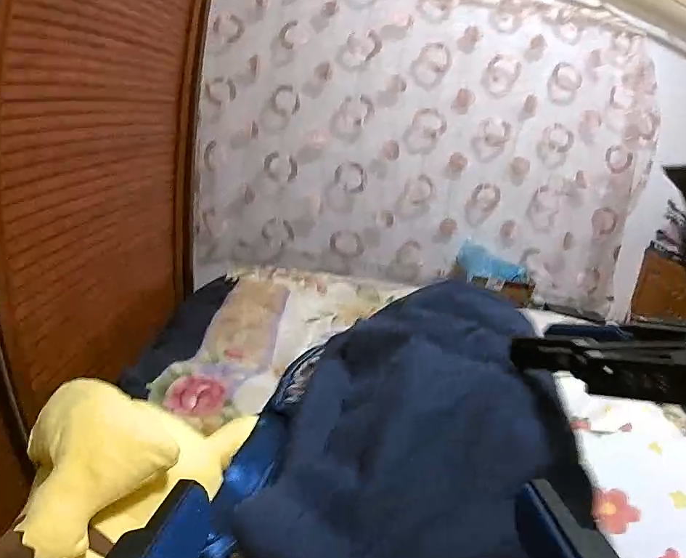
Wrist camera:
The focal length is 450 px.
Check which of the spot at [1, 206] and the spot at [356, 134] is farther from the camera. The spot at [356, 134].
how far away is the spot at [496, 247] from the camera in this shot Roughly 2.1 m.
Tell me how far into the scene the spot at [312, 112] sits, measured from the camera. Roughly 1.9 m.
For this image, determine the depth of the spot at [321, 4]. Roughly 1.8 m.
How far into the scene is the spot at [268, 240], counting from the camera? Roughly 2.1 m.
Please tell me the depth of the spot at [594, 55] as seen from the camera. Roughly 1.7 m.
